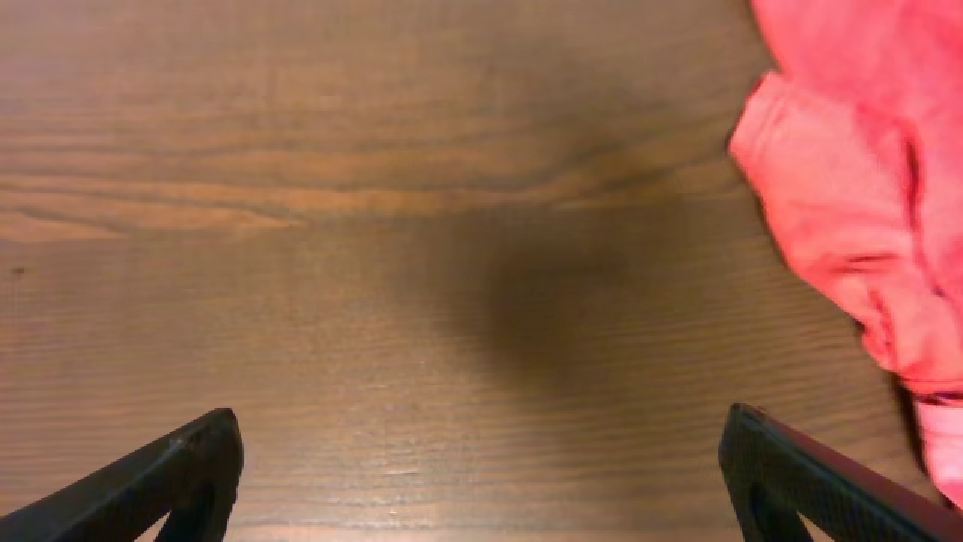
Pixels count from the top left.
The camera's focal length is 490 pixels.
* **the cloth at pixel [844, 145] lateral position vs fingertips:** right by 21.4 cm
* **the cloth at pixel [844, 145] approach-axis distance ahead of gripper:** 21.7 cm
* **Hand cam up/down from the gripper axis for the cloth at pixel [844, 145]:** up
